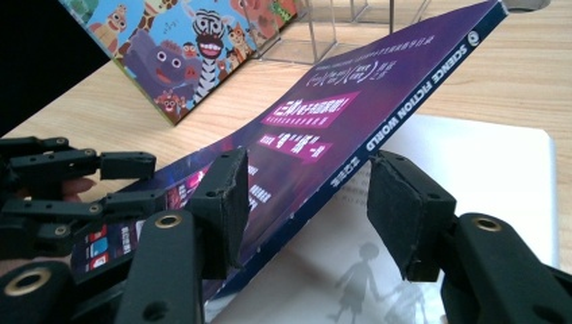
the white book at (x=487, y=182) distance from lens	5.7 in.
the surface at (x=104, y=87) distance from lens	16.6 in.
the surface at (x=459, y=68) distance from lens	10.4 in.
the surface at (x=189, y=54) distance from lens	12.2 in.
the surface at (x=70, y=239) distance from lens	6.6 in.
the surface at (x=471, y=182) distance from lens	5.8 in.
